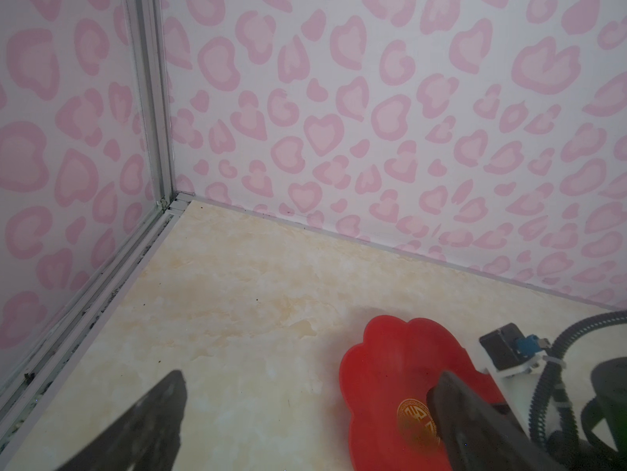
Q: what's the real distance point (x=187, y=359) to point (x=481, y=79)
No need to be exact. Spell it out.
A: fifty-eight centimetres
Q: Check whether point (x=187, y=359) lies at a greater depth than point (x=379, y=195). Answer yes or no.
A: no
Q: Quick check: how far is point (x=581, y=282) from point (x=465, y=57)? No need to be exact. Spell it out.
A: sixty-two centimetres
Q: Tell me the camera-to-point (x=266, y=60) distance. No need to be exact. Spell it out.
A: forty-two centimetres
